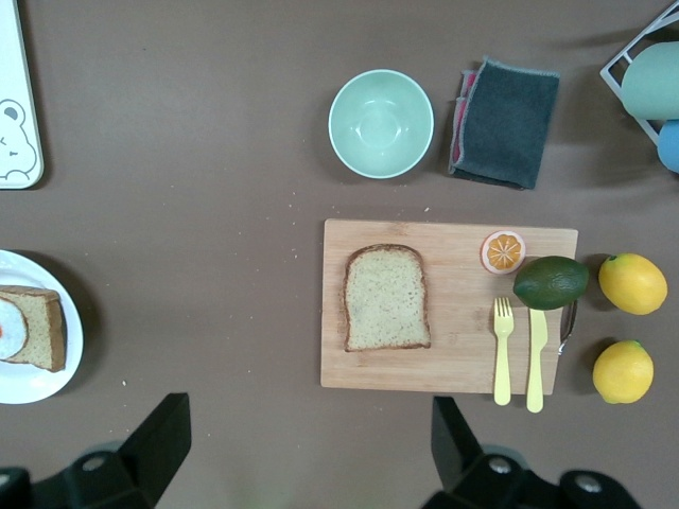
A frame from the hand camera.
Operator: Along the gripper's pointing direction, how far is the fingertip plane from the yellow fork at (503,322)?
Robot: 14.6 in
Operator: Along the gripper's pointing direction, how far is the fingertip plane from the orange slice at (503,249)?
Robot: 14.5 in
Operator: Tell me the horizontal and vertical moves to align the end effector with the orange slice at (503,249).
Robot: Right 8.8 in, up 1.0 in
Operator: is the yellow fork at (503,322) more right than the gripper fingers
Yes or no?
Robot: Yes
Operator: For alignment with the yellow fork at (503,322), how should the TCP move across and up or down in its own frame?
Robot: Right 9.0 in, down 2.9 in
